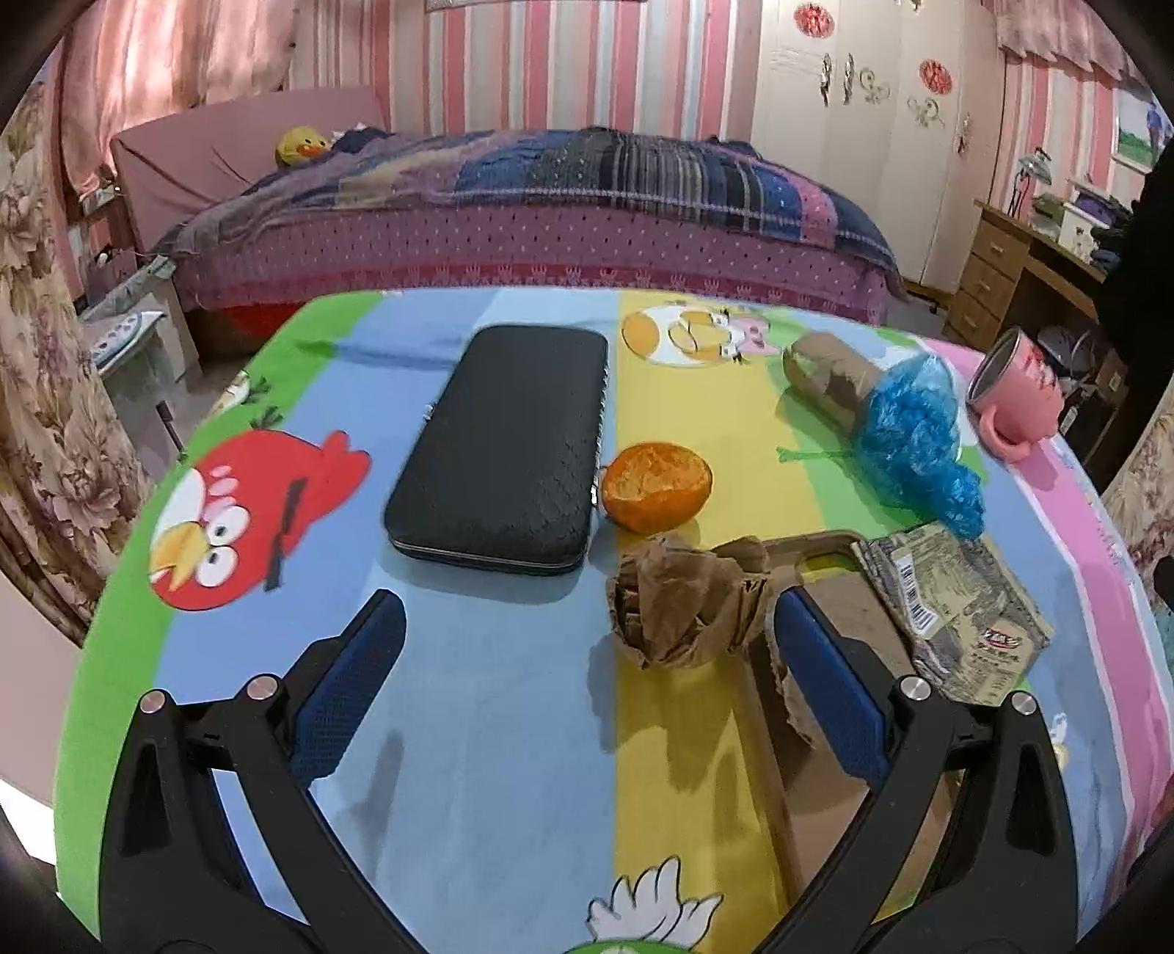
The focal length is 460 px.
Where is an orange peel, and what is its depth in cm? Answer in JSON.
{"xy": [657, 486], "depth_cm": 16.6}
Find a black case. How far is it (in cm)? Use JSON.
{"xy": [507, 448], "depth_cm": 18.8}
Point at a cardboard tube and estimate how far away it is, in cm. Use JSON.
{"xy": [830, 375], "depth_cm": 21.4}
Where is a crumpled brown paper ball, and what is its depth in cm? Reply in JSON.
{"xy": [683, 610], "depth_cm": 11.6}
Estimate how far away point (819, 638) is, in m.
0.08
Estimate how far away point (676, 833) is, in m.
0.10
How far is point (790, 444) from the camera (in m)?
0.22
